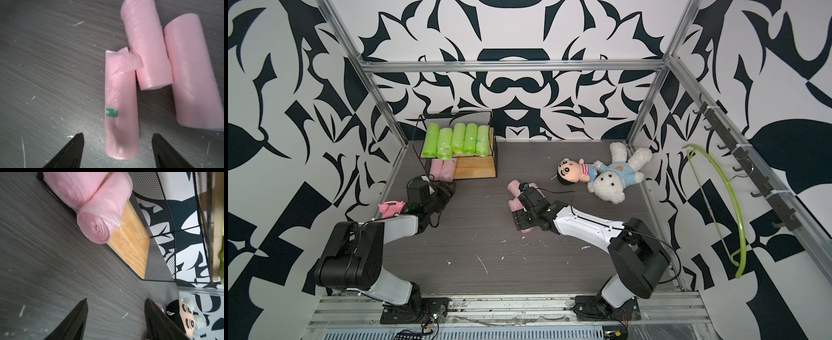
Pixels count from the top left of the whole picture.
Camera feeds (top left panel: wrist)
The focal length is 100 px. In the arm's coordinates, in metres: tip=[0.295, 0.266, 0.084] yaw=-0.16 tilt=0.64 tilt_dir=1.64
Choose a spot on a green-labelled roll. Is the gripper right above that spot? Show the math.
Green-labelled roll: at (120, 101)
Going straight down, the gripper lands at: (123, 130)
Gap right in the picture: about -0.003 m
Gap up in the picture: about 0.034 m
Picture right, in the arm's axes = (cos(yaw), sin(yaw)) = (cos(-0.16), sin(-0.16)) = (0.987, -0.159)
Picture up, in the arm's axes = (-sin(yaw), cos(yaw)) = (0.159, 0.987)
Move = gap right * picture right + gap up * picture up = -0.003 * (0.987, -0.159) + 0.034 * (0.159, 0.987) = (0.002, 0.034) m
New position = tip + move = (0.295, 0.266) + (0.002, 0.034) = (0.297, 0.300) m
Length of the move = sqrt(0.002^2 + 0.034^2) = 0.034 m
Lined up (within 0.02 m)? 0.034 >= 0.02, so no
